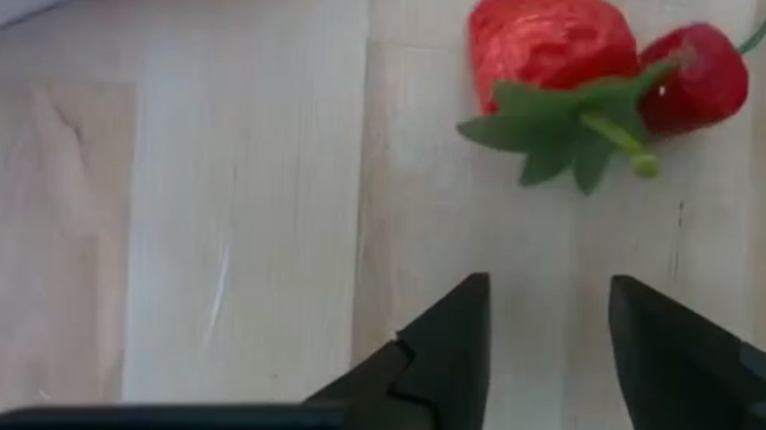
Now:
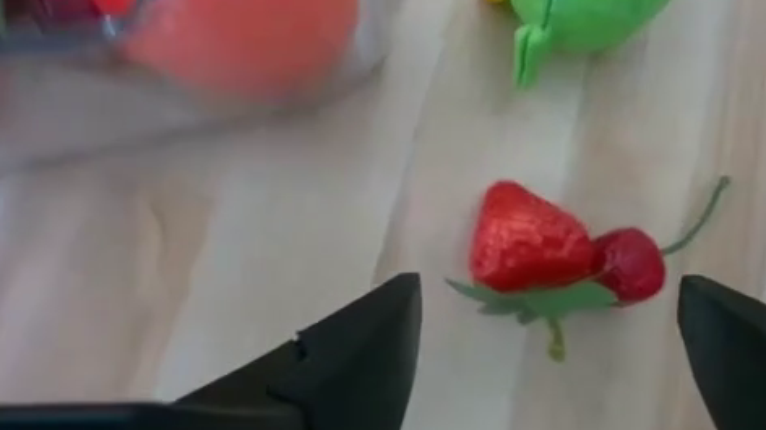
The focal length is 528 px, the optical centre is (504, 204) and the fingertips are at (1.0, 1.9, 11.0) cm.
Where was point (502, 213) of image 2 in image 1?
[503, 27]
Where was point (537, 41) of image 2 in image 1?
out of view
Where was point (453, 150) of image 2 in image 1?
out of view
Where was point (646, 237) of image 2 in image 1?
[716, 34]
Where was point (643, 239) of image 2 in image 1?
[713, 37]
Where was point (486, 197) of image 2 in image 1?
[477, 16]
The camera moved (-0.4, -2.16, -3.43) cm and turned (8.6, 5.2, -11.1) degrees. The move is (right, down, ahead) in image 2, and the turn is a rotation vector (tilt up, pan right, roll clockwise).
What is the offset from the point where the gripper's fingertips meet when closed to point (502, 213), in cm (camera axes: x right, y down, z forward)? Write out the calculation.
Match in image 1: (503, 27)
Lens distortion: small
Without the rotation = (503, 27) rotated by (-8.6, -5.2, 11.1) degrees = (482, 109)
Parallax in y = 109 - 213 = -104 px
Pixels from centre = 109 - 204 = -95 px
Depth = (focal length · move down - pixels from centre · move ahead) / parallax = (528 · (-2.16) - (-95) · (-3.43)) / (-104) = (-1140.48 - 325.85) / (-104) = -1466.33 / (-104) = 14.1 cm
Right of the camera = (x - centre x) · depth / focal length = (502 - 504) · 14.1 / 528 = -0.1 cm
Down from the camera = (y - centre y) · depth / focal length = (213 - 204) · 14.1 / 528 = 0.2 cm
From the fingertips = (right, down, depth) - fingertips = (-0.1, 0.2, 14.1) - (1.0, 1.9, 11.0) = (-1.1, -1.7, 3.1) cm
Between the fingers? no
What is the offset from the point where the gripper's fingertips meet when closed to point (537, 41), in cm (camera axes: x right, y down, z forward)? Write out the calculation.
Match in image 1: out of view, so can't triangulate
Estimated depth ≈ 13.7 cm
Right of the camera = (x - centre x) · depth / focal length = (537 - 504) · 13.7 / 528 = 0.9 cm
Down from the camera = (y - centre y) · depth / focal length = (41 - 204) · 13.7 / 528 = -4.2 cm
From the fingertips = (right, down, depth) - fingertips = (0.9, -4.2, 13.7) - (1.0, 1.9, 11.0) = (-0.1, -6.1, 2.7) cm
Between the fingers? no
